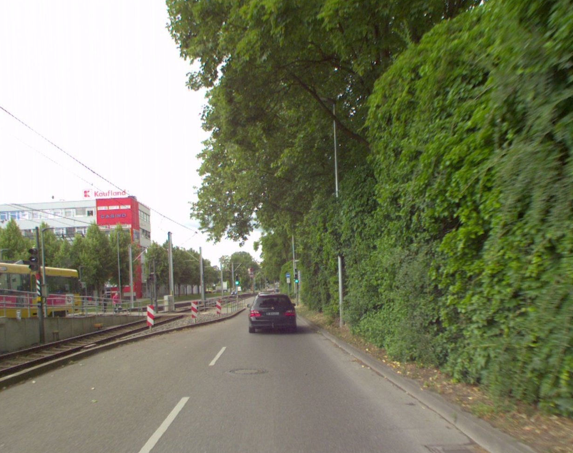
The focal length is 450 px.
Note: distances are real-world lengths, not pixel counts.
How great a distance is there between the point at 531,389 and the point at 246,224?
23485 mm

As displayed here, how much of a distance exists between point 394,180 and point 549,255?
3.41m

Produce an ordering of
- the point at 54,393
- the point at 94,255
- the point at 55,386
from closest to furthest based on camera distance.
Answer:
the point at 54,393 < the point at 55,386 < the point at 94,255

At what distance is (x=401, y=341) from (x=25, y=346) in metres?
12.9

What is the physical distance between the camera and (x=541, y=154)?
4010mm

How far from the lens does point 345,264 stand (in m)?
16.2

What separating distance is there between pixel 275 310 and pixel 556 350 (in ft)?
38.8

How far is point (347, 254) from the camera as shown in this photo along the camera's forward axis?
1424 centimetres

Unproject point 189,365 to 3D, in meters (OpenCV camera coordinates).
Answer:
(-2.06, 2.88, 9.10)

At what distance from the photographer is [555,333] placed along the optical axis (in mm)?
4057

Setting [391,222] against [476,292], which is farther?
[391,222]

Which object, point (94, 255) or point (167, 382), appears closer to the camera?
point (167, 382)

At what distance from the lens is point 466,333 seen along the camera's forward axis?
18.2 feet

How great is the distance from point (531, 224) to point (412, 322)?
13.0 feet

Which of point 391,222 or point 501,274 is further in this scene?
point 391,222

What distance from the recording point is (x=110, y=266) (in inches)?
2821

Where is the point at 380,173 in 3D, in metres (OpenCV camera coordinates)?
(1.63, -0.87, 8.20)

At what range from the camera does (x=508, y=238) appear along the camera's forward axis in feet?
15.1

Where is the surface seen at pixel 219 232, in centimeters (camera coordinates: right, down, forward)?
(-399, 43, 2663)

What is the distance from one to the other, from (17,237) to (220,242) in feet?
129

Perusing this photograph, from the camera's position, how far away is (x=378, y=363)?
334 inches

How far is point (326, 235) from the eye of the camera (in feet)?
56.7

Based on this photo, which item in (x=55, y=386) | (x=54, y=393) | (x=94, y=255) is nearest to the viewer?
(x=54, y=393)
